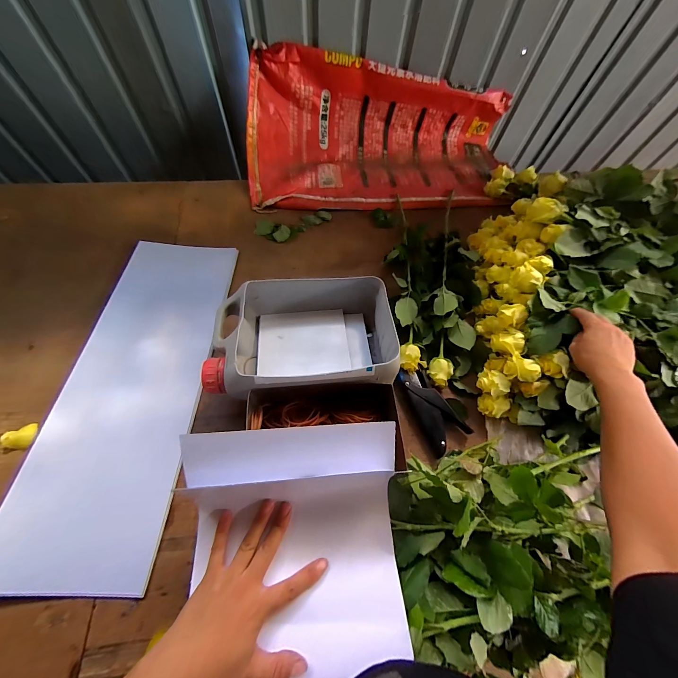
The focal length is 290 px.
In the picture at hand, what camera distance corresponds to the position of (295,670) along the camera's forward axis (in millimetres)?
255

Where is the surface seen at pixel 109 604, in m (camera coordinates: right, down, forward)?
(-0.294, 0.341, 0.375)

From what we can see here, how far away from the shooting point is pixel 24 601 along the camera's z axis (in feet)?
1.240

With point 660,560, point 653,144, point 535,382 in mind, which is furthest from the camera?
point 653,144

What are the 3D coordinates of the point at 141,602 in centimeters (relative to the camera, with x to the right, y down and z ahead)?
(-25.7, 34.2, 38.0)

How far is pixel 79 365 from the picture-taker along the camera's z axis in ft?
1.617

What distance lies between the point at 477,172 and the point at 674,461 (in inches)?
31.57

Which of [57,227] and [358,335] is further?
[57,227]

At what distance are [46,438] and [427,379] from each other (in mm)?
601

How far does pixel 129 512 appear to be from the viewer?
46.5 cm

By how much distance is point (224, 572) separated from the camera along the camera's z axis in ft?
0.942

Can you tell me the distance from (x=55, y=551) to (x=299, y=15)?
3.458 ft

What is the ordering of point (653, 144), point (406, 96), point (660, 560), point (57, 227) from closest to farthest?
1. point (660, 560)
2. point (57, 227)
3. point (406, 96)
4. point (653, 144)

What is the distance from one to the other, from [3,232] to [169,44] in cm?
54.0

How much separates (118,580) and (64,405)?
0.281 metres

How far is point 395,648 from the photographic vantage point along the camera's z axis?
0.272 metres

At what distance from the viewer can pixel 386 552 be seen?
12.34 inches

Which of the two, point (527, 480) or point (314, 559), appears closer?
point (314, 559)

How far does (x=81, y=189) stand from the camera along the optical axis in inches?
28.45

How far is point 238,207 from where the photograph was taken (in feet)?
2.327

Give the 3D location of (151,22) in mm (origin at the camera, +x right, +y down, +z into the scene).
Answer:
(-387, -652, 604)

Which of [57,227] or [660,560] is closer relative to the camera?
[660,560]

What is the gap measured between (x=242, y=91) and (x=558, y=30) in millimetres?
778
